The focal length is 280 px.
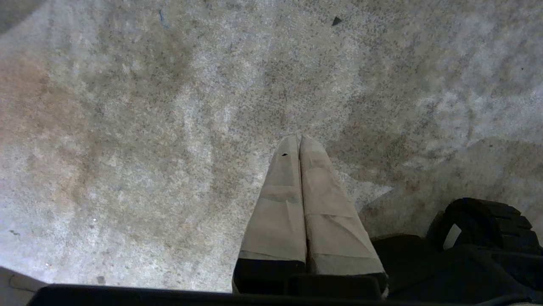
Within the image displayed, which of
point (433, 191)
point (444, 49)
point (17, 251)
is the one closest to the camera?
point (444, 49)

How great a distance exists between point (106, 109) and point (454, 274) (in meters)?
0.529

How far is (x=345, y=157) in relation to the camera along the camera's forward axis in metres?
0.461

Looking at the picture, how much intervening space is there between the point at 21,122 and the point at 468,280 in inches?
26.55

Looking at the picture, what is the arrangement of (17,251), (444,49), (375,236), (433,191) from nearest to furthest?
(444,49)
(433,191)
(375,236)
(17,251)

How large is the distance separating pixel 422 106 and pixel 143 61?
0.436 m

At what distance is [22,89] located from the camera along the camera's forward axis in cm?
44.5

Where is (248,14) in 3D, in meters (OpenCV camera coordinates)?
(-0.033, -0.203, 0.389)

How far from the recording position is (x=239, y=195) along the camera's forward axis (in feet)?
1.616

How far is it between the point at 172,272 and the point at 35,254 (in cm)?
27.7

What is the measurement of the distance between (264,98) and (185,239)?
310 mm

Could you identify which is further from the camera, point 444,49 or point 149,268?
point 149,268

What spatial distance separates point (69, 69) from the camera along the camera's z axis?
42.8 centimetres

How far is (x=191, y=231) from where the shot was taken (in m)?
0.522

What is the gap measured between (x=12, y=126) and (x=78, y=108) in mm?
129

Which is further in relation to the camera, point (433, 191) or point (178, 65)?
point (433, 191)

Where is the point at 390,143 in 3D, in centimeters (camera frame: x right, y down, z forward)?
(19.4, -2.4, 44.8)

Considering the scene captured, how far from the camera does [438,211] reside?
1.610 ft

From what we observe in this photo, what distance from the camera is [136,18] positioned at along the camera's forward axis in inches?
15.65

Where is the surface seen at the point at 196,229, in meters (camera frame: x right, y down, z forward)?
(-0.141, 0.135, 0.521)

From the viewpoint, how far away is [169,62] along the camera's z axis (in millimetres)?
416

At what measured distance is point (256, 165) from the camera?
0.471 m

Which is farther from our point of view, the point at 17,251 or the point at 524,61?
the point at 17,251
